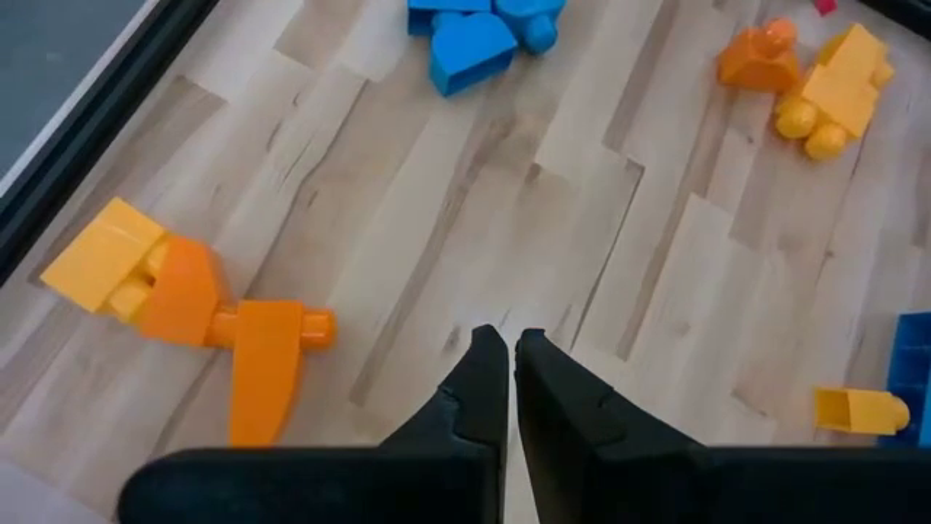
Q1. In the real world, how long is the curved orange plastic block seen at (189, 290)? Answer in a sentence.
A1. I'd guess 63 mm.

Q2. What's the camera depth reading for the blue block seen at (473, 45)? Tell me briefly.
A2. Estimated at 352 mm.

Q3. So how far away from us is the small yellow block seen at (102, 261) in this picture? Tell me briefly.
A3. About 283 mm.

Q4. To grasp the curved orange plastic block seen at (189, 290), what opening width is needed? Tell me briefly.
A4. 41 mm

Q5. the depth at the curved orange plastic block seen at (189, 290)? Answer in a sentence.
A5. It's roughly 289 mm from the lens.

